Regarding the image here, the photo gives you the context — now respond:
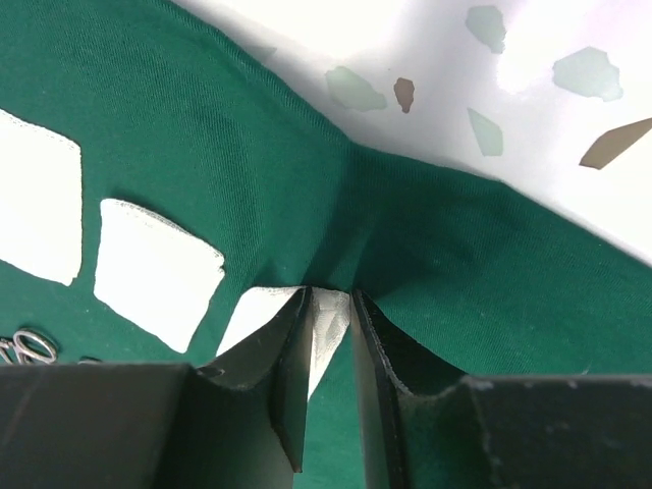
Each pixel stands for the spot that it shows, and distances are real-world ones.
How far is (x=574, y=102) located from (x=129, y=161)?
131mm

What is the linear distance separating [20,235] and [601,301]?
0.726 ft

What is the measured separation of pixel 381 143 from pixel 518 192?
0.132ft

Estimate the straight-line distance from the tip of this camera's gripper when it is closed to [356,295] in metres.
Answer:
0.015

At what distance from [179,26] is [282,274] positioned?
84 mm

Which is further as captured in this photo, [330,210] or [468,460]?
[330,210]

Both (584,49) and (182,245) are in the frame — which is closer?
(584,49)

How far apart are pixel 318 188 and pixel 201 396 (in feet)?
0.293

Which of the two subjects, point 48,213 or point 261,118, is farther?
point 48,213

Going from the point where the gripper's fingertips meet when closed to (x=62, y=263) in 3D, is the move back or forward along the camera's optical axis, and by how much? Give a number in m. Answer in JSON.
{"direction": "forward", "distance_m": 0.023}

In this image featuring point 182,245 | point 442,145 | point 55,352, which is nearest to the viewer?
point 442,145

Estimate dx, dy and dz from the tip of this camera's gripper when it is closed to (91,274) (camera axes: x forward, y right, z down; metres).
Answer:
(0.025, -0.105, -0.008)

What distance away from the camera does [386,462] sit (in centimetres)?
7.2

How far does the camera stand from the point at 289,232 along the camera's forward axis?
0.136 metres

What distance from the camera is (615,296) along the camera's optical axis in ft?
0.404

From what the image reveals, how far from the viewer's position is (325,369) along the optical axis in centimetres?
18.0

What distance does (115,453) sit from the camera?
0.030m

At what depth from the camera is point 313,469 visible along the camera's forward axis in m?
0.241

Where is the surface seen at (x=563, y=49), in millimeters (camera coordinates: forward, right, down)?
(89, 52, -45)

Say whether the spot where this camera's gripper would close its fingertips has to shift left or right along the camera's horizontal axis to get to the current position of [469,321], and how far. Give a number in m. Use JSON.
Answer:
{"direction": "right", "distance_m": 0.051}

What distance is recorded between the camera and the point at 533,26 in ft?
0.287

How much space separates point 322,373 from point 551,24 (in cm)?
15.1

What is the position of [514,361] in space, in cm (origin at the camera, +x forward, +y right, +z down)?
(15.2, 6.9, 4.2)

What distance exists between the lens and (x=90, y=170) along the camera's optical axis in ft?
0.452

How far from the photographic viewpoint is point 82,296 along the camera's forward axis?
0.187 m

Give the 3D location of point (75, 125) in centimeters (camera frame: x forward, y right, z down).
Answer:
(12.8, -8.3, -4.0)

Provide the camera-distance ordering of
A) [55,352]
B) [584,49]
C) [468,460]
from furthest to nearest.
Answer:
[55,352], [584,49], [468,460]
